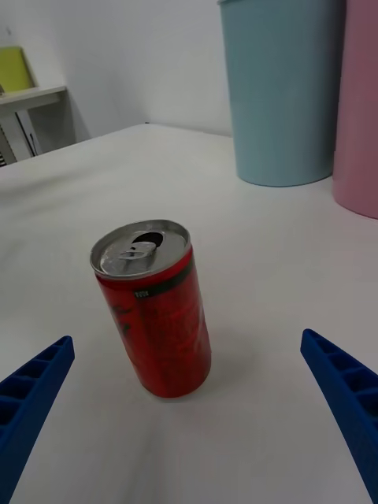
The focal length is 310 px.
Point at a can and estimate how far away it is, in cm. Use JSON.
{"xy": [154, 307], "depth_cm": 14.7}
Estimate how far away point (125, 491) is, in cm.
15.9
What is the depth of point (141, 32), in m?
0.804
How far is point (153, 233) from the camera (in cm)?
16.9
